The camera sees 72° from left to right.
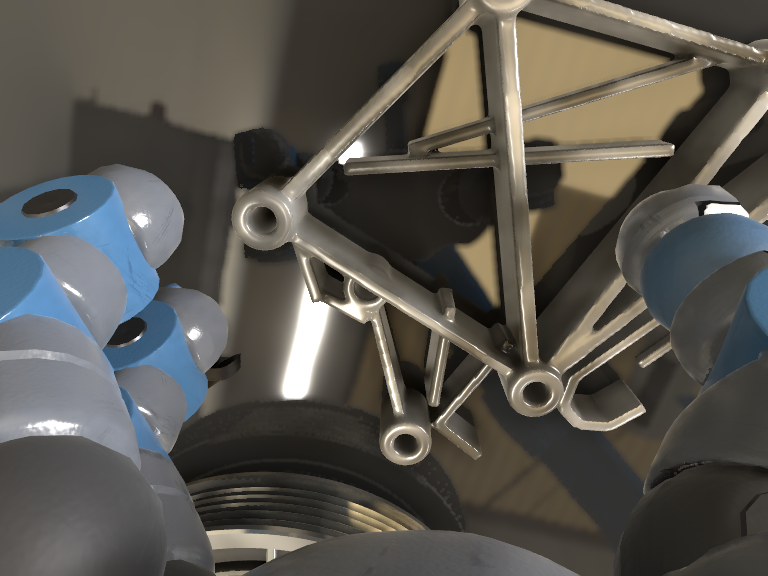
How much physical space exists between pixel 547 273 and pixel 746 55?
76 millimetres

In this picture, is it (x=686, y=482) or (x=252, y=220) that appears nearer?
(x=686, y=482)

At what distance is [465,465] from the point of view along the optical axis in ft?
0.644

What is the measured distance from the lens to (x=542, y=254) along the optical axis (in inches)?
6.59

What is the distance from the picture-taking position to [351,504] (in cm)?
18.1

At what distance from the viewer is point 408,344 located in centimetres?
17.9

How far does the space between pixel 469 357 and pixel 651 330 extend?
56 mm

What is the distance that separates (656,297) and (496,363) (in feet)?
0.218

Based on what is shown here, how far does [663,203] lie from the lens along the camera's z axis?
0.099 metres

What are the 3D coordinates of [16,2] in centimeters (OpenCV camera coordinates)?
(-10.1, -7.9, 14.5)

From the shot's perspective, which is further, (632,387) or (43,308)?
(632,387)

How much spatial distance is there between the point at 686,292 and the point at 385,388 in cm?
11.4

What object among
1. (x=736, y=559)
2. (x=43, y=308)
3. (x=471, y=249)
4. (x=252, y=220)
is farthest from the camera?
(x=471, y=249)

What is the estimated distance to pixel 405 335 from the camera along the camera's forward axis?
0.585 feet

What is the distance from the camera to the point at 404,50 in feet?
0.484

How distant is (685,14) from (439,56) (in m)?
0.069

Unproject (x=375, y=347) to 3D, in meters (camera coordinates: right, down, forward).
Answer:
(-0.003, 0.020, 0.180)

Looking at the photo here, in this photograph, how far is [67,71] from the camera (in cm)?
15.1

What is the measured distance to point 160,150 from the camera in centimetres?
15.8

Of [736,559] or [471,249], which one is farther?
[471,249]

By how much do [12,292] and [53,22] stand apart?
0.381 feet

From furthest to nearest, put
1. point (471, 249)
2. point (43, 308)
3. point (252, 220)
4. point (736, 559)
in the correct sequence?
point (471, 249)
point (252, 220)
point (43, 308)
point (736, 559)

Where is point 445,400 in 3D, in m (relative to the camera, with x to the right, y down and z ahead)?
(0.021, 0.038, 0.176)
